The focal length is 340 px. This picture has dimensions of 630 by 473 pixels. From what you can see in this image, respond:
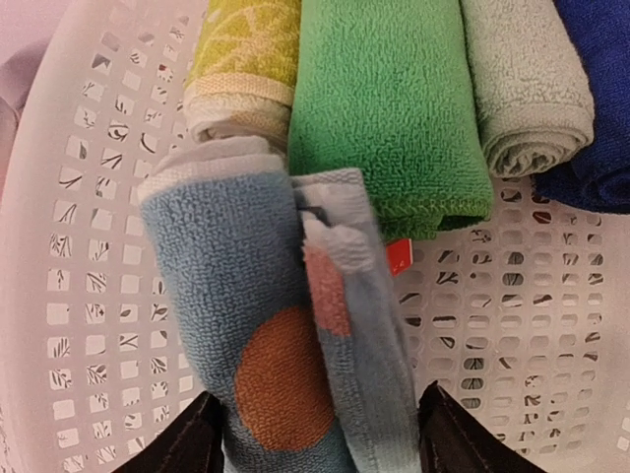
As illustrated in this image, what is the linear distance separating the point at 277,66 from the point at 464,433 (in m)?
0.13

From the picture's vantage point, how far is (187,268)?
0.08 metres

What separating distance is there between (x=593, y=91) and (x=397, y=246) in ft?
0.29

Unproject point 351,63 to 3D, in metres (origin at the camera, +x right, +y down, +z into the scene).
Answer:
(0.010, -0.051, 0.091)

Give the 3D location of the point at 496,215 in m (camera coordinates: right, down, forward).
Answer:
(0.081, -0.009, 0.137)

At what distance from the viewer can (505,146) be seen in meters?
0.09

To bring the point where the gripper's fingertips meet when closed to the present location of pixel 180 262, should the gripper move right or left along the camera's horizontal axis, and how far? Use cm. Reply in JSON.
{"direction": "left", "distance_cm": 3.4}

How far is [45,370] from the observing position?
7.2 cm

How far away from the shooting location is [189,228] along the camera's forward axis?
7.5cm

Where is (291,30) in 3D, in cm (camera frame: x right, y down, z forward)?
(-1.0, -7.9, 11.4)

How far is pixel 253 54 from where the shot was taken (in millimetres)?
106

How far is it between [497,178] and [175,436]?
0.513 feet

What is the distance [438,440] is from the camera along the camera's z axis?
0.08 meters

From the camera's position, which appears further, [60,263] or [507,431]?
[507,431]

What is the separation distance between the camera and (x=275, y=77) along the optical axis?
11.0 centimetres

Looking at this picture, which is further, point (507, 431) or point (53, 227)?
point (507, 431)

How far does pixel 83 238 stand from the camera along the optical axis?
89 mm

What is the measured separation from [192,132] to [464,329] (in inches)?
5.43

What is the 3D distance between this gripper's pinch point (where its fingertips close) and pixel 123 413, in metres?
0.07

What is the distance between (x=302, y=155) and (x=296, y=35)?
2.17 inches

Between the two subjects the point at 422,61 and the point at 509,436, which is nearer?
the point at 422,61

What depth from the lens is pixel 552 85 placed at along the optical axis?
7.8cm

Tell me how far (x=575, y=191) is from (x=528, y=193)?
2.4 centimetres

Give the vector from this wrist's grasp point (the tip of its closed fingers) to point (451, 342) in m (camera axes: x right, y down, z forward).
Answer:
(0.058, -0.005, 0.042)

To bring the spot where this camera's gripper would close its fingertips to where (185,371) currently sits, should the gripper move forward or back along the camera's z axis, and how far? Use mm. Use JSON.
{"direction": "forward", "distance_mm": 32}
